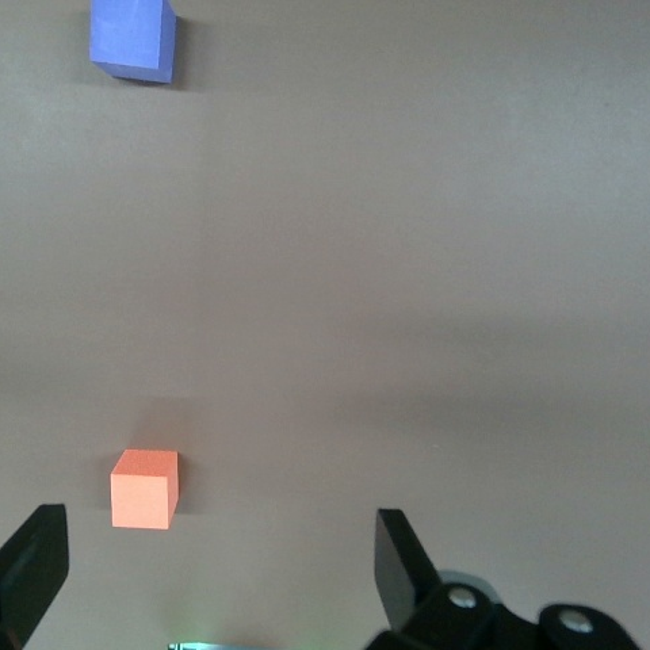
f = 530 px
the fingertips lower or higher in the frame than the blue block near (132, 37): lower
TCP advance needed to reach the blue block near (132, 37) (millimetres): 311
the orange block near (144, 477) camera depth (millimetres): 552
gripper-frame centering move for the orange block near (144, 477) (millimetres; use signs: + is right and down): (-108, 143)
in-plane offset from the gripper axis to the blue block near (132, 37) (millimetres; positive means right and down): (-95, -271)
